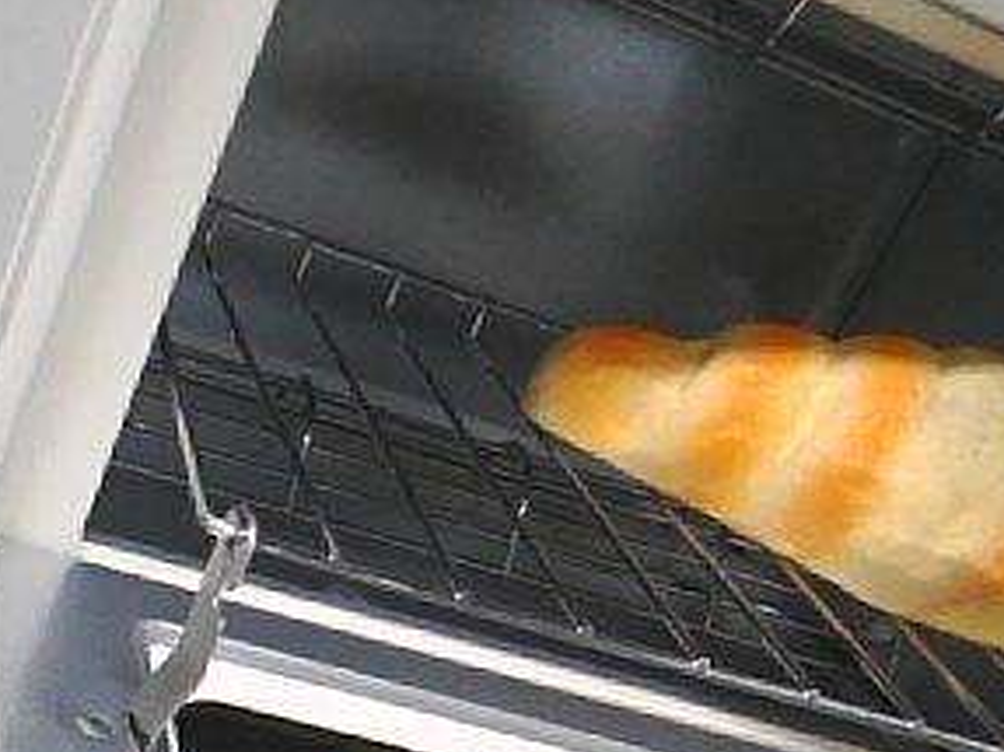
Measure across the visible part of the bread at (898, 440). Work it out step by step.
Actual size: about 5.1 cm
Endpoints: (849, 590), (929, 348)
Size in pixels = sqrt((929 - 849)^2 + (590 - 348)^2) = 255 px
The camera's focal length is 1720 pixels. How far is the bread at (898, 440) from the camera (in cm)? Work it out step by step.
Distance = focal length * actual size / size in pixels = 1720 * 5.1 / 255 = 34.4 cm
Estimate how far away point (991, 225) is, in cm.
53.3
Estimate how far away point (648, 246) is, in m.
0.573
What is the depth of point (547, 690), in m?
0.337
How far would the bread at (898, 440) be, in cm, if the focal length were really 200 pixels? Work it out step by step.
Distance = focal length * actual size / size in pixels = 200 * 5.1 / 255 = 4.0 cm
